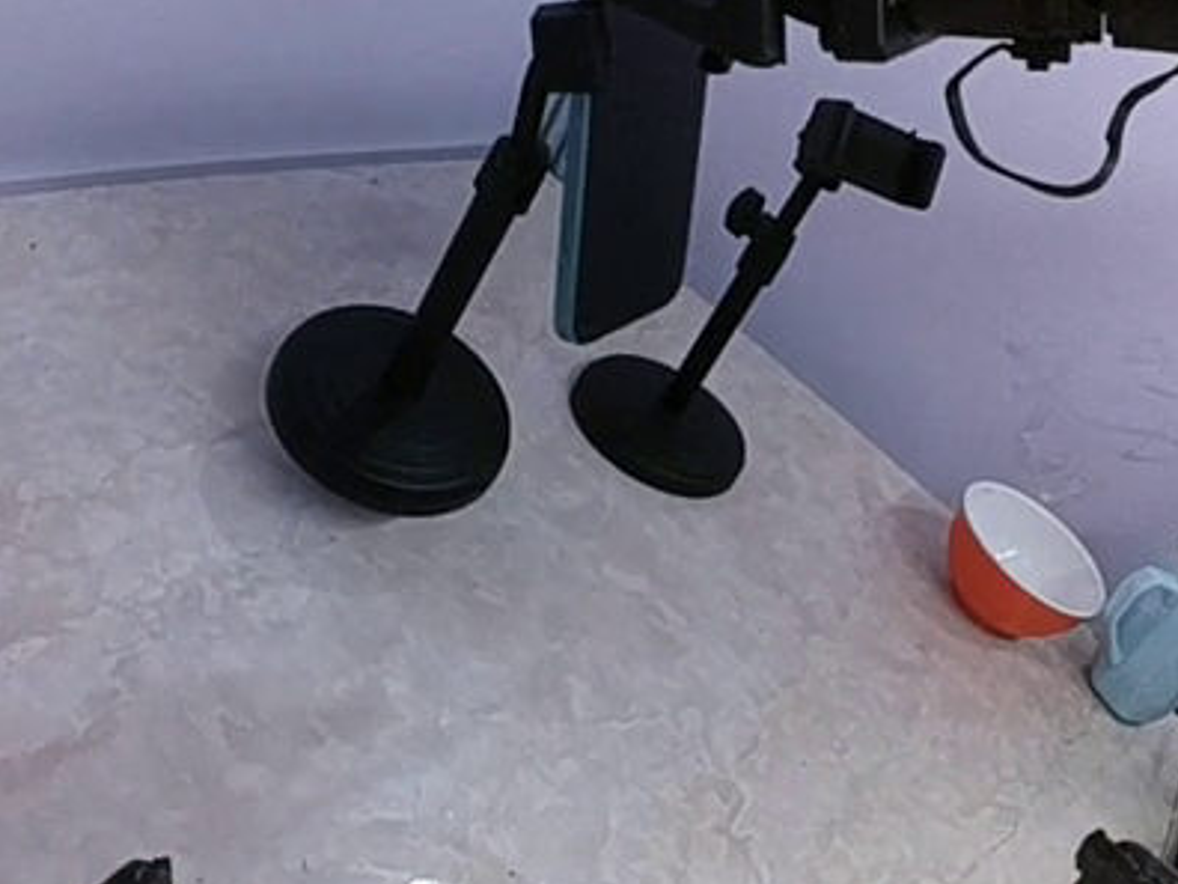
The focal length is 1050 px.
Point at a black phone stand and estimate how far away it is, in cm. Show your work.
Location: (652, 418)
Opposite edges: (627, 471), (873, 119)
Span in pixels = √((873 − 627)² + (471 − 119)²) = 429 px
Actual span ≈ 23.3 cm
Depth = focal length × actual span / span in pixels = 1050 × 23.3 / 429 = 57.0 cm
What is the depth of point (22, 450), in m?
0.40
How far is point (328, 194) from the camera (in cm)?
68.0
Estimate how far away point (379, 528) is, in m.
0.47
